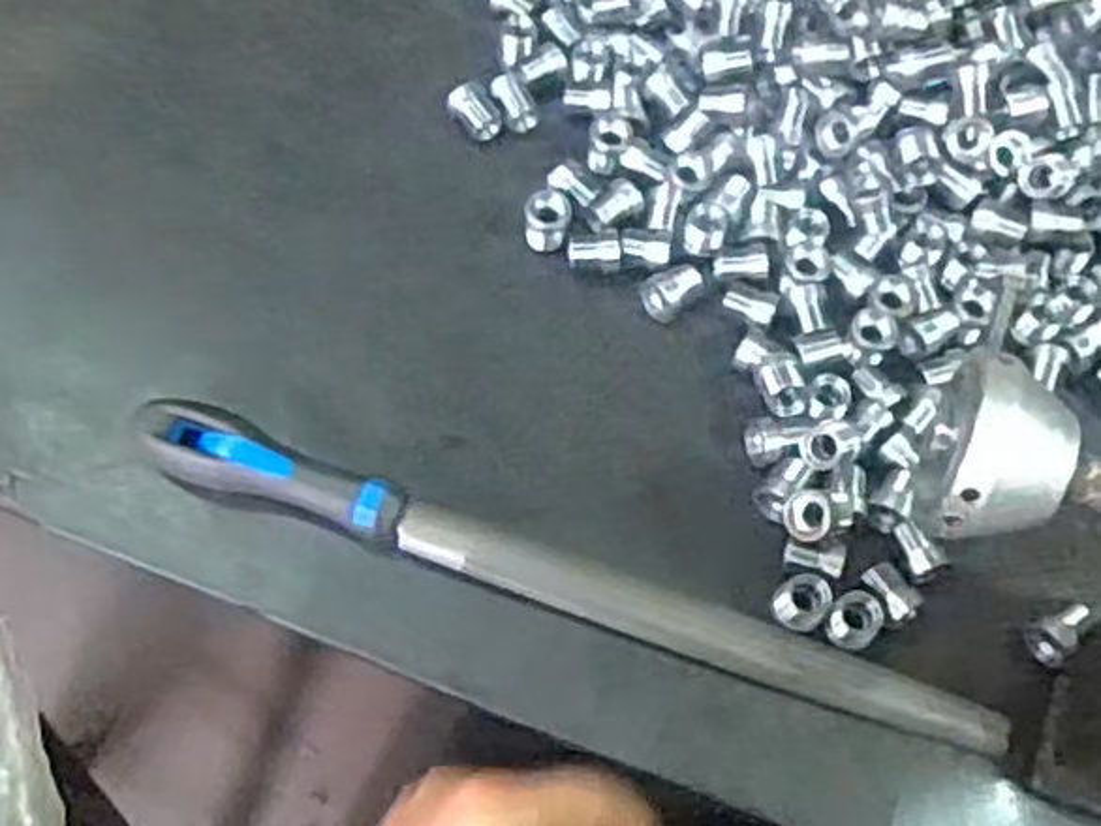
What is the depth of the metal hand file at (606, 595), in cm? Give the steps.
Edges: (140, 423), (1009, 728)
Actual size ≈ 36.3 cm
Size in pixels = √((1009 − 140)² + (728 − 423)²) = 921 px
Focal length ≈ 1140 px
Depth = focal length × actual size / size in pixels = 1140 × 36.3 / 921 = 44.9 cm
